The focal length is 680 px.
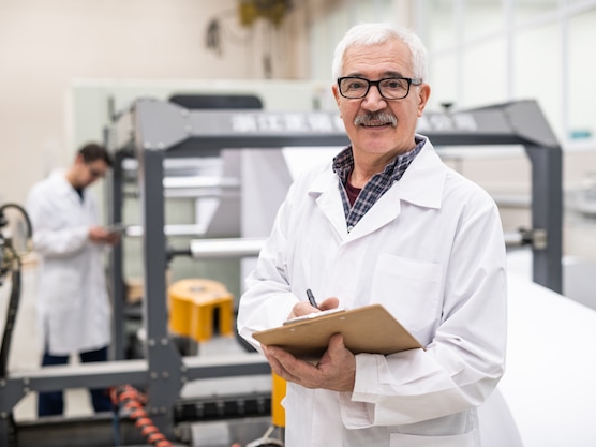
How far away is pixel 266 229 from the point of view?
302cm

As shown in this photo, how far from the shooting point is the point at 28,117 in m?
9.01

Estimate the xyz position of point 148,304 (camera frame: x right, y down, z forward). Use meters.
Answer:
(-0.46, 0.25, 2.09)

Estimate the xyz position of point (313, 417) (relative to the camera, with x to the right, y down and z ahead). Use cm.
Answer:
(3, 36, 126)

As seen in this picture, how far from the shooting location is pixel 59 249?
3313 millimetres

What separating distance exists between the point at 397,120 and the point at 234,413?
5.21 ft

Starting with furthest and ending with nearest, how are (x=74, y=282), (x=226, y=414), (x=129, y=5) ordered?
(x=129, y=5) → (x=74, y=282) → (x=226, y=414)

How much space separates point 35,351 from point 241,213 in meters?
2.85

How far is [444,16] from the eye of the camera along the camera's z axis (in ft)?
21.5

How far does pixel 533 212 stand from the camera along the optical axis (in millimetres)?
2419

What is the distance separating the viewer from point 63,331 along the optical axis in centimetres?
340

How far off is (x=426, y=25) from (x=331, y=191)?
5.60 meters

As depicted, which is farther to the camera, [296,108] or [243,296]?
[296,108]

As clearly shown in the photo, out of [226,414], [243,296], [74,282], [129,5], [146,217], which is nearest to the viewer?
[243,296]

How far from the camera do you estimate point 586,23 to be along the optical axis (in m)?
4.46

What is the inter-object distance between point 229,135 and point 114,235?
4.66 ft

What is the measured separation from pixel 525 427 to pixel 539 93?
4129 millimetres

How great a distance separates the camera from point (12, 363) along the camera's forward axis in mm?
4818

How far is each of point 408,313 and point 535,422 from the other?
42 centimetres

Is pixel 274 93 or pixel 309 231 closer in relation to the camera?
pixel 309 231

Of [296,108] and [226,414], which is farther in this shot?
[296,108]

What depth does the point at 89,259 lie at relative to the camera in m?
3.50

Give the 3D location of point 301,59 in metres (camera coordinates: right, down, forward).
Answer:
(0.05, -2.36, 9.77)
